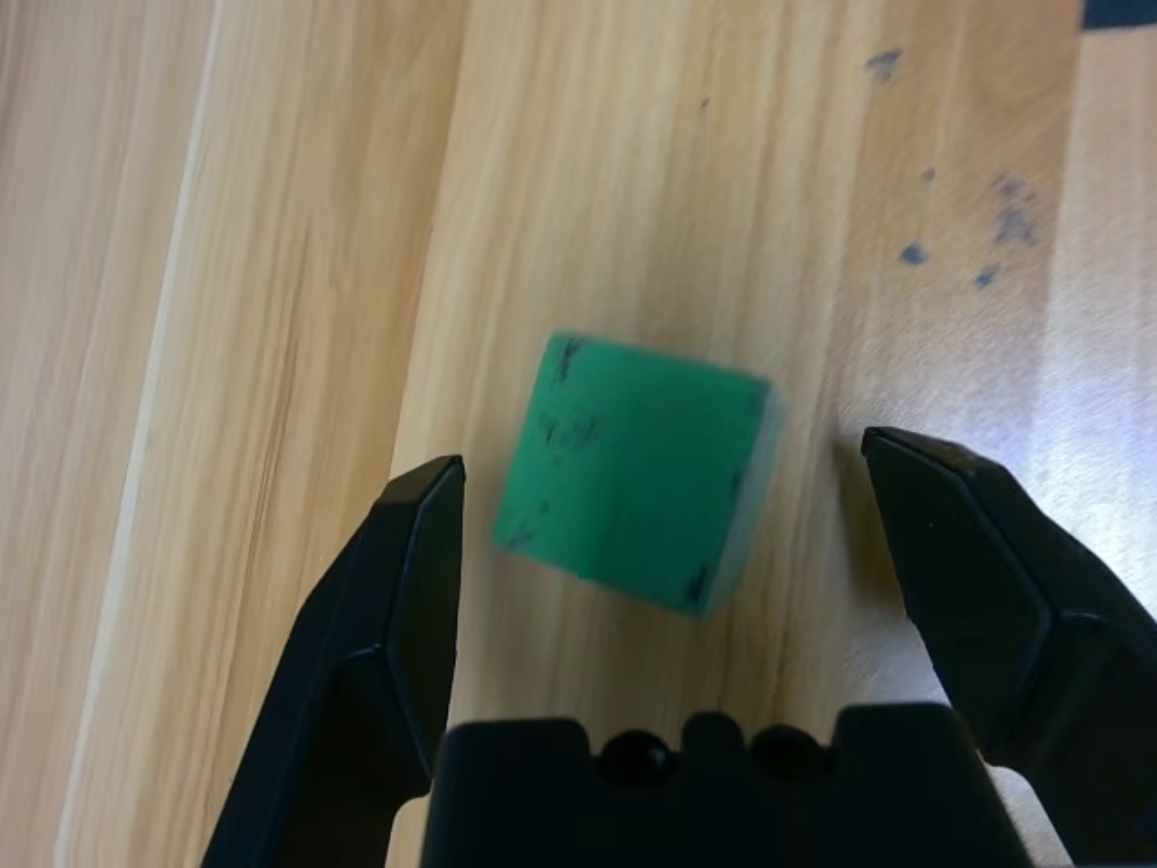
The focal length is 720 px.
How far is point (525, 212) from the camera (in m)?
0.18
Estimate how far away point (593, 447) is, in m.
0.13
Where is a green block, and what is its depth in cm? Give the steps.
Location: (637, 483)
Opposite edges: (608, 584), (673, 357)
Size in the image = √((673 - 608)² + (584 - 357)²) = 236 px
Actual size ≈ 4.1 cm
Depth = focal length · actual size / size in the image = 720 · 4.1 / 236 = 12.5 cm
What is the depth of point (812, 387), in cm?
15.1
